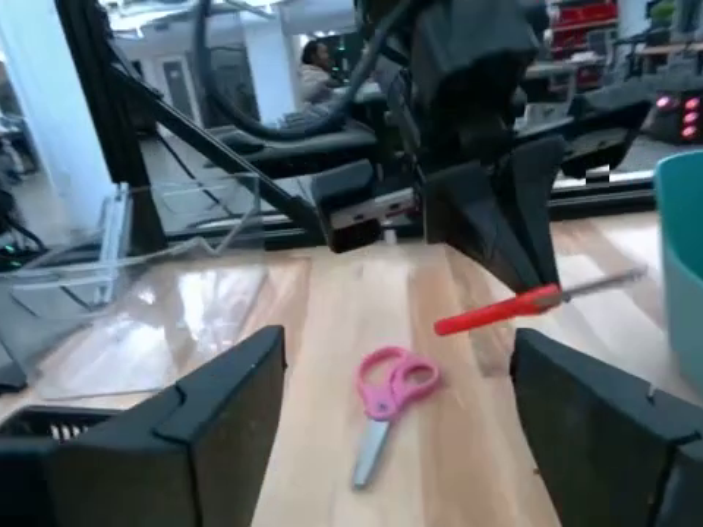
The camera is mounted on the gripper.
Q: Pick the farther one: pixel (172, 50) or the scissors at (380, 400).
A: Pixel (172, 50).
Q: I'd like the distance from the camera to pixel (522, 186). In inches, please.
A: 9.3 inches.
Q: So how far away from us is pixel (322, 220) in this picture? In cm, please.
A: 25.3 centimeters.
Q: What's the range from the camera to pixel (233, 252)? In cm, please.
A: 39.7 centimeters.
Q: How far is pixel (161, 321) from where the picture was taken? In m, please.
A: 0.321 meters.
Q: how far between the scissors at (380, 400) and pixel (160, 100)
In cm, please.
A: 43.5 centimeters.
